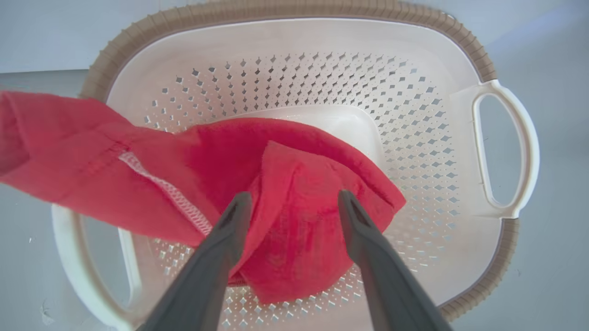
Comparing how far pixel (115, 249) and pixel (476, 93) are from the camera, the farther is pixel (115, 249).
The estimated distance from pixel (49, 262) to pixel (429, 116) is 16 inches.
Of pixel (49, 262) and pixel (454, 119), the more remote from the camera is pixel (49, 262).
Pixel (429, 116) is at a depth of 8 inches.
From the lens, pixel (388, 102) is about 9 inches away.
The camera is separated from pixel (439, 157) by 8 inches.
